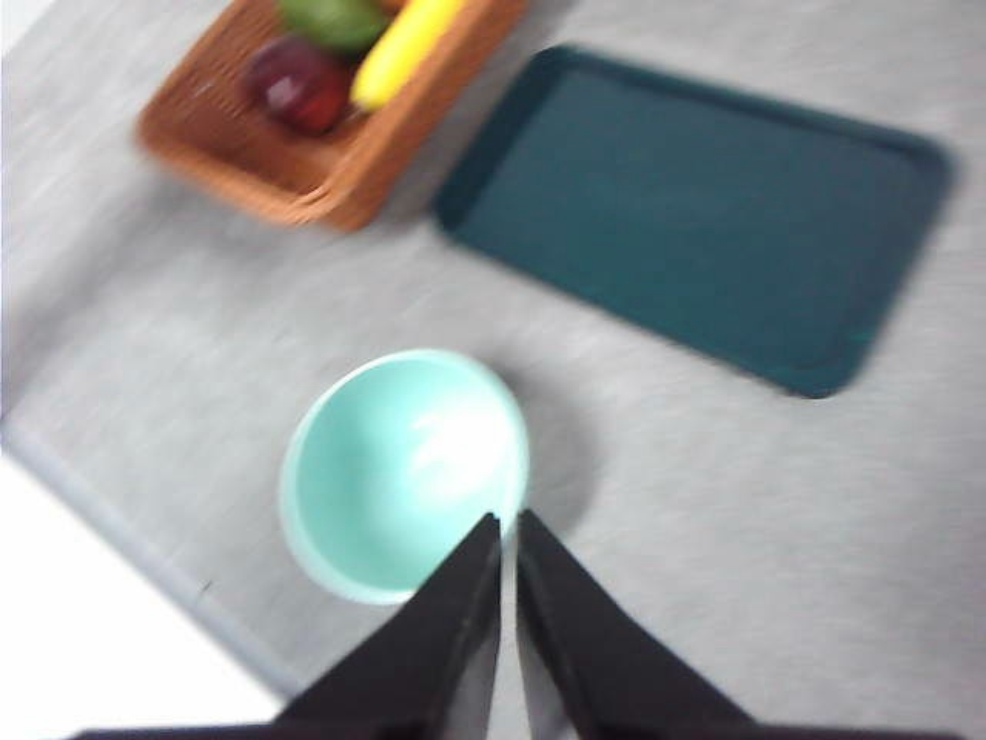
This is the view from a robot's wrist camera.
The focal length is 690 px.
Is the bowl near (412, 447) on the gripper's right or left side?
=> Left, as far as I can tell.
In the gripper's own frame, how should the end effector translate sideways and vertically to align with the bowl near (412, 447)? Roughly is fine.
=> Move 0.05 meters left and 0.11 meters down.
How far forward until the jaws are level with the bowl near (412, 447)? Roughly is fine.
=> 0.24 meters from the fingertips.
